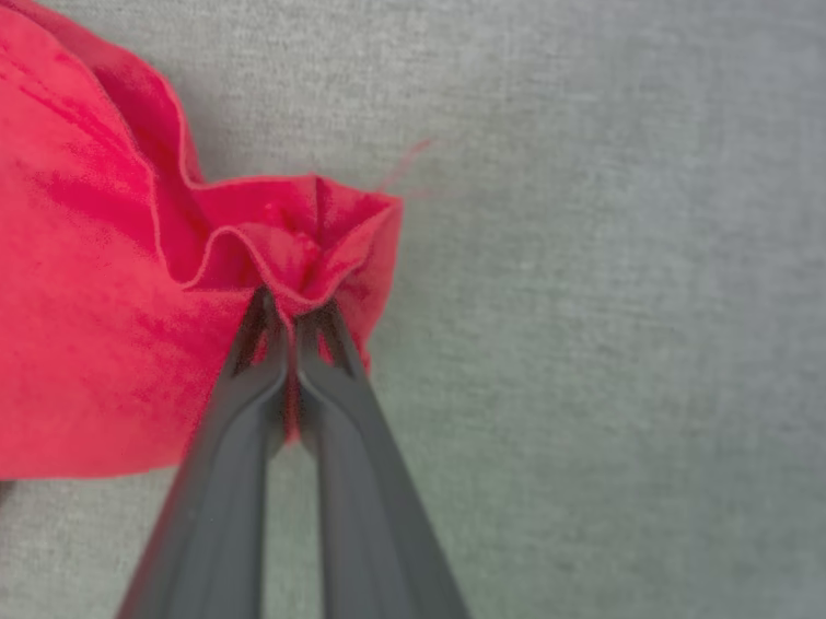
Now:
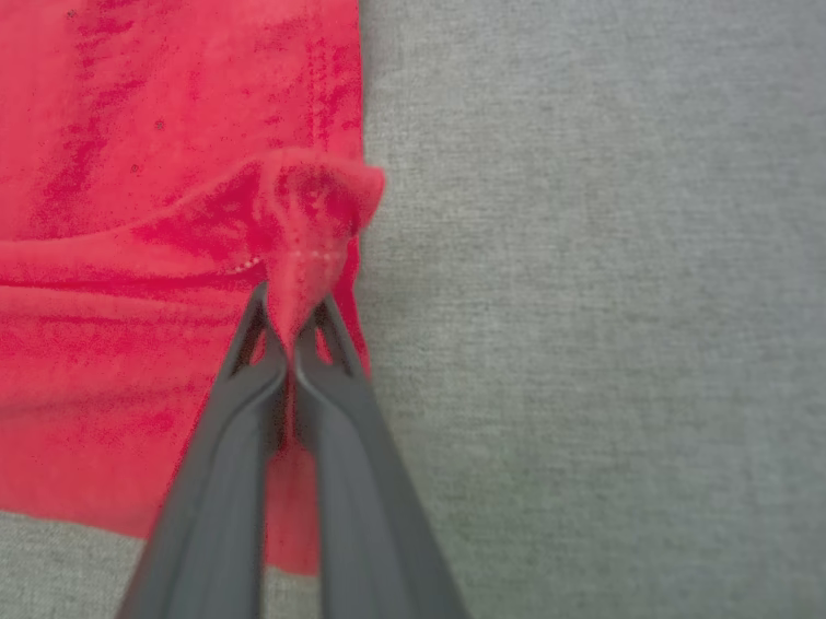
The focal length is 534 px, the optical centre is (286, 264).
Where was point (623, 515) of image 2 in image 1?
out of view
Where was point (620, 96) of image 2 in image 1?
[671, 561]
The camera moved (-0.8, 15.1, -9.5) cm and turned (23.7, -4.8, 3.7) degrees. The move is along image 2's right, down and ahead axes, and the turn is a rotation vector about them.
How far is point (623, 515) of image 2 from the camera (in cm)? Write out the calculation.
Match in image 1: out of view, so can't triangulate
Depth by eye ~ 12.3 cm
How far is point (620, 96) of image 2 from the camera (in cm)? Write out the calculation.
Match in image 1: (671, 561)
Lens distortion: too large to triangulate
Depth by eye ~ 16.6 cm
